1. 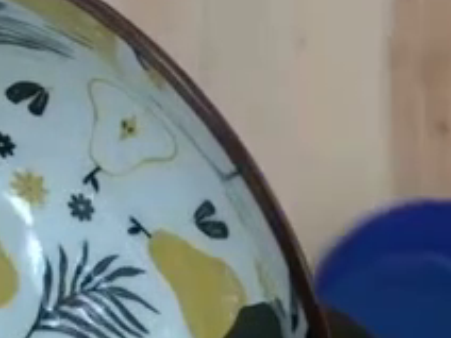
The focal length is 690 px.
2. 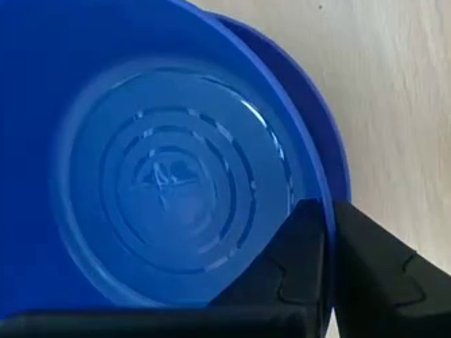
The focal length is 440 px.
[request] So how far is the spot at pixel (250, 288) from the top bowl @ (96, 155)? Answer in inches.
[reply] 4.4
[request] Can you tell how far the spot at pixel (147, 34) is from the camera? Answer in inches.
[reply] 5.4
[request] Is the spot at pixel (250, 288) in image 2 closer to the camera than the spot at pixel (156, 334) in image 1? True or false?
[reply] true
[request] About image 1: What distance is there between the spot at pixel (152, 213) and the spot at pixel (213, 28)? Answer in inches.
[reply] 9.9
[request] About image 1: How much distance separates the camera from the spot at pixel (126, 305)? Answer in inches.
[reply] 5.4
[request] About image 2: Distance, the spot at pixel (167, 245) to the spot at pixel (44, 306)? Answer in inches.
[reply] 1.7
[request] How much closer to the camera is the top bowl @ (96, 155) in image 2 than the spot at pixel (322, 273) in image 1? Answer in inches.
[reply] 5.4
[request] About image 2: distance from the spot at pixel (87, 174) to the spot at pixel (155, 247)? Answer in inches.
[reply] 1.4
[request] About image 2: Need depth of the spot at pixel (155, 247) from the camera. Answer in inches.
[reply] 6.4
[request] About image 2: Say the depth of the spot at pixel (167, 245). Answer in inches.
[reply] 6.3
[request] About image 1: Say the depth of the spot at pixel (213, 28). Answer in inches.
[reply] 14.4
